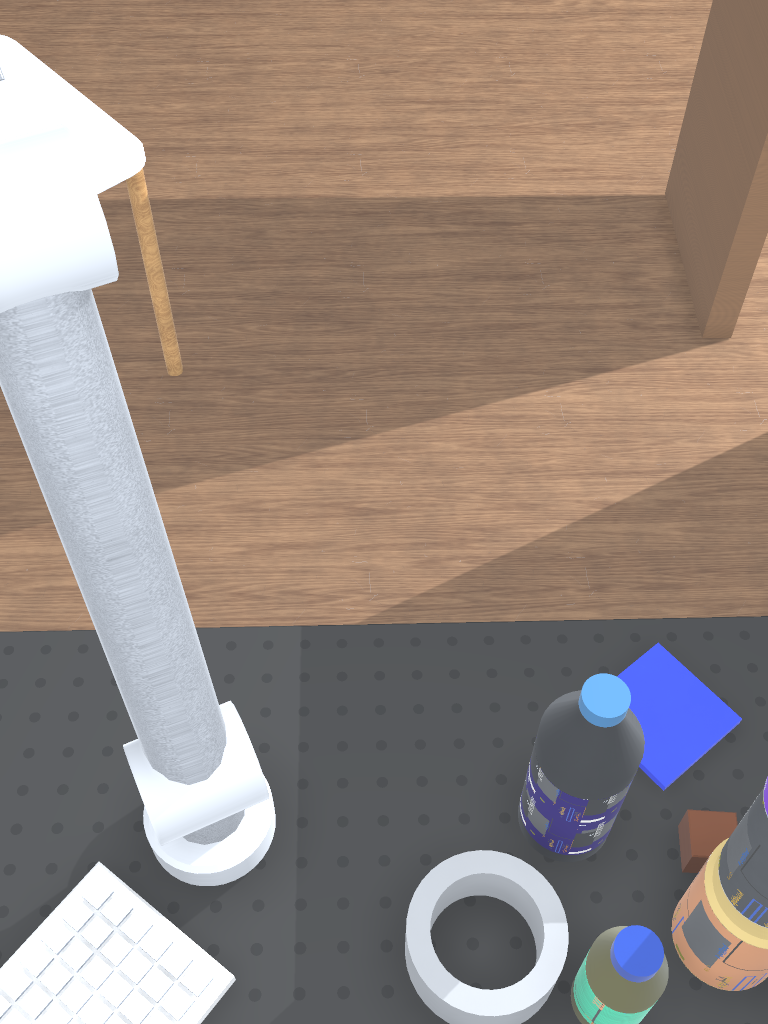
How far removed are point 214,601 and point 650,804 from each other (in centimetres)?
100.3

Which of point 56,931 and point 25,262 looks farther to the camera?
point 56,931

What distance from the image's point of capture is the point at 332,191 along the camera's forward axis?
7.618ft

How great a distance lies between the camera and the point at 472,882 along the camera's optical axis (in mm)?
807

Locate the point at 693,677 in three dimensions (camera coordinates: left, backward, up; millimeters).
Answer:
(-247, -926, -132)

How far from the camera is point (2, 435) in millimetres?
1950

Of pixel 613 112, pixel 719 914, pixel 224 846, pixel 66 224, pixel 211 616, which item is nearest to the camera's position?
pixel 66 224

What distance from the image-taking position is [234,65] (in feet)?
8.439

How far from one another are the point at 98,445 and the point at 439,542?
1.279 metres

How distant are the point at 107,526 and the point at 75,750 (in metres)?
0.359

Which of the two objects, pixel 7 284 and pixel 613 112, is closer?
pixel 7 284

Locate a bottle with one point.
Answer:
(580, 769)

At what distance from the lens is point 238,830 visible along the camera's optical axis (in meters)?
0.823

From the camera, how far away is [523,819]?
2.769 ft

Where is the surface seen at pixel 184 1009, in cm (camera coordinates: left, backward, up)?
(13.3, -77.0, -33.1)

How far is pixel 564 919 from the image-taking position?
2.543 ft

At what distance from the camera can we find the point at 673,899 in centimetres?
83.1

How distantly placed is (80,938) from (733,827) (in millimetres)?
465
